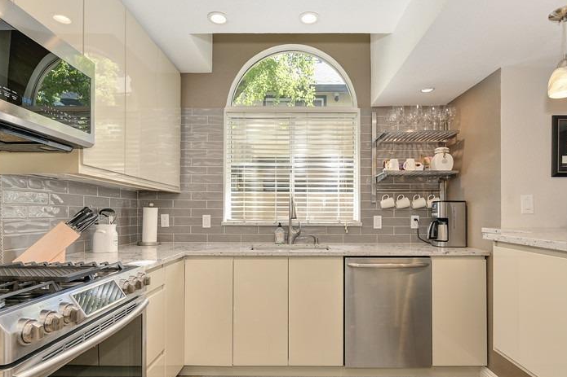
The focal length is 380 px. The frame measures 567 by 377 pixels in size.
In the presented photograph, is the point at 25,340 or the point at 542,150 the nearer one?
the point at 25,340

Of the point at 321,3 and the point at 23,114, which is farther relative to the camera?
the point at 321,3

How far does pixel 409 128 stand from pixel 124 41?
223 centimetres

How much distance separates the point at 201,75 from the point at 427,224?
2.42 meters

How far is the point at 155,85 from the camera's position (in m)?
2.78

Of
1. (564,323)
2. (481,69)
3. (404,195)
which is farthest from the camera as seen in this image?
(404,195)

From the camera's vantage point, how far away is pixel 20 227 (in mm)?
1955

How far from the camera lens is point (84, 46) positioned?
1866 millimetres

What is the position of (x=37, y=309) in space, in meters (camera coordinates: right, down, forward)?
(-0.69, 0.34, 1.06)

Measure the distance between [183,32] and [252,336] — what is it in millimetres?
2173

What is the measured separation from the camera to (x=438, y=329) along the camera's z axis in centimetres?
264

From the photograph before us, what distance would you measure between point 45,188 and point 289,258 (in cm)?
156

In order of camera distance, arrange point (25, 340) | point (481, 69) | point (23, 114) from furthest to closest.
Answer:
point (481, 69) → point (23, 114) → point (25, 340)

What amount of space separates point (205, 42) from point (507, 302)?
291 centimetres

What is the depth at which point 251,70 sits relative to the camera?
3.59 metres

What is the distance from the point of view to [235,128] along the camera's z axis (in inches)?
138

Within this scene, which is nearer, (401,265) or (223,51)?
(401,265)

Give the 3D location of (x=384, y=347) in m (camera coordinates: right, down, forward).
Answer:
(0.72, 1.14, 2.63)

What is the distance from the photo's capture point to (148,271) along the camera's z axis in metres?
2.06

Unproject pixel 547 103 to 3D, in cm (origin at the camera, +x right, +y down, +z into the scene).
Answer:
(178, -57, 256)

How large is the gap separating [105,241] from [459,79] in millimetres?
2655

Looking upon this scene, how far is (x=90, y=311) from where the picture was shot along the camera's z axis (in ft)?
4.27

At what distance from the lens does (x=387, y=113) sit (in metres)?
3.43
